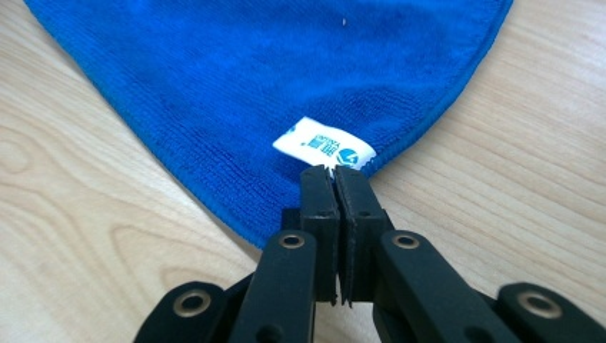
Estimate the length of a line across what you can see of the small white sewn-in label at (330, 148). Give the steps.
Real size ≈ 3.3 cm
Edge pixels: (286, 132), (367, 162)
Size in the image = sqrt((367 - 286)^2 + (162 - 132)^2) = 86 px
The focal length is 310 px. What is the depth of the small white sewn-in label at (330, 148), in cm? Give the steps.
Depth = focal length * real size / size in the image = 310 * 3.3 / 86 = 11.9 cm
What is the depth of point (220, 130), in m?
0.12
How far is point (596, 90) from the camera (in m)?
0.16
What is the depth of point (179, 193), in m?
0.13
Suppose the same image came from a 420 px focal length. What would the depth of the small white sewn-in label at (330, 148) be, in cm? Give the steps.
Depth = focal length * real size / size in the image = 420 * 3.3 / 86 = 16.1 cm
